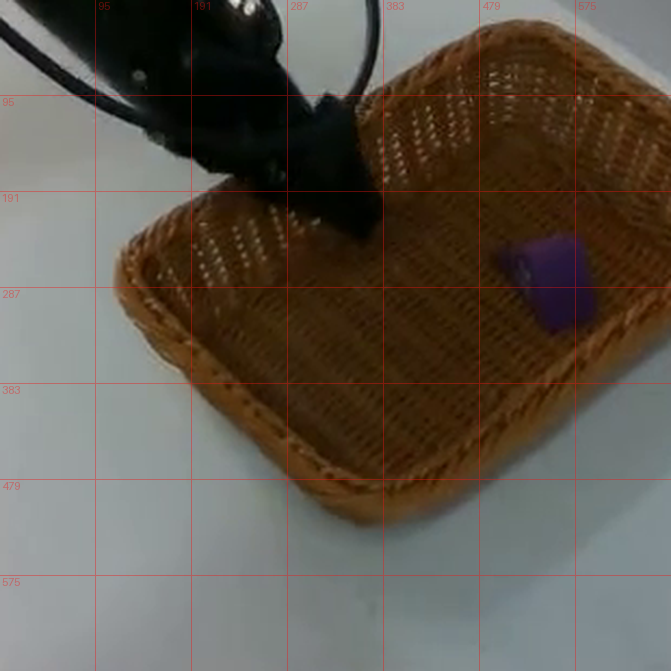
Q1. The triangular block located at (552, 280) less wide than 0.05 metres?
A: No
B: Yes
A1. B

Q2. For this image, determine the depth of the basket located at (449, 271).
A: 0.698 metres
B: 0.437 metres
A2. A

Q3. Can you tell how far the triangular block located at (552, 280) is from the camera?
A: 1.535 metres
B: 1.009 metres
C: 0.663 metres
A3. C

